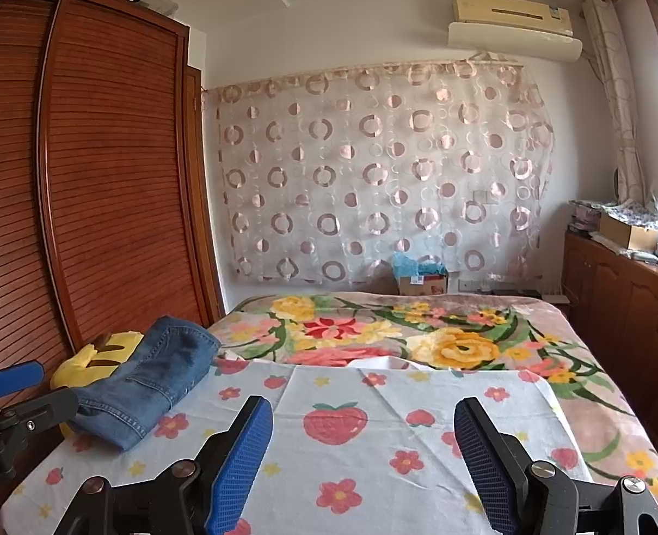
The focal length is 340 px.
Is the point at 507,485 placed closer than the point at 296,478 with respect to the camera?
Yes

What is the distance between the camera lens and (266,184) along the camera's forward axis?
2.23 m

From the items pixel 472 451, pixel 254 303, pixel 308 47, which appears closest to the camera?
pixel 472 451

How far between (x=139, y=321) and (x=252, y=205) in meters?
1.38

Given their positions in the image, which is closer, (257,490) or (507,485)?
(507,485)

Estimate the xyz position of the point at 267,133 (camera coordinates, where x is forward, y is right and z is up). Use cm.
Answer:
(213.0, -41.9, 90.1)

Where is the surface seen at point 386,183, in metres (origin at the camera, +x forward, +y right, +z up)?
(2.073, 0.346, 0.533)

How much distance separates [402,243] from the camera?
215.1 centimetres

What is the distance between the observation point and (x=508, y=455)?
0.231 ft

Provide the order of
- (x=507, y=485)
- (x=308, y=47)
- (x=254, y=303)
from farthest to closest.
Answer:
(x=308, y=47), (x=254, y=303), (x=507, y=485)

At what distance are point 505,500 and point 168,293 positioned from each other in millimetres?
1355

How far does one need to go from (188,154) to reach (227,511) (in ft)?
4.94

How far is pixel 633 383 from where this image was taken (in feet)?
3.30

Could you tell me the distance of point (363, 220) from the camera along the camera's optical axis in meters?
2.16

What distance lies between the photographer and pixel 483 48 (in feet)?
5.49

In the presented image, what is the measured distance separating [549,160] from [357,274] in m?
1.50

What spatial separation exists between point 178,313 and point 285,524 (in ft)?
3.87

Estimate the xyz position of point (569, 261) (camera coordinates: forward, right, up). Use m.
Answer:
(1.793, 1.521, 0.095)

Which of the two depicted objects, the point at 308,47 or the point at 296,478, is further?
the point at 308,47

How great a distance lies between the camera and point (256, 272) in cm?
242.3

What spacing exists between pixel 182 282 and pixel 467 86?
1916 millimetres

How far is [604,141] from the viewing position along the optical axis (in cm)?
161.0

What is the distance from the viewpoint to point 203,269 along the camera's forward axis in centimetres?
145.8
